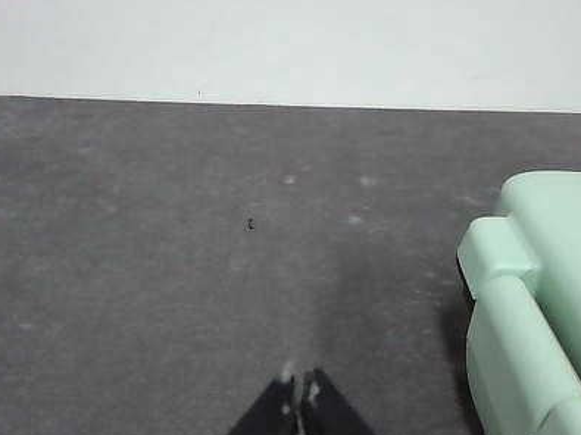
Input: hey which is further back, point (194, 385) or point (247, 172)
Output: Point (247, 172)
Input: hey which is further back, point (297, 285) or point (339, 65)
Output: Point (339, 65)
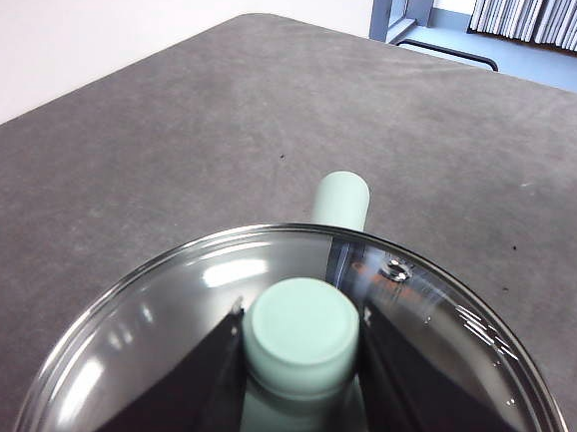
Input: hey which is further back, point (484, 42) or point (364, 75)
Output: Point (484, 42)
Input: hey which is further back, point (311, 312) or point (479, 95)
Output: Point (479, 95)
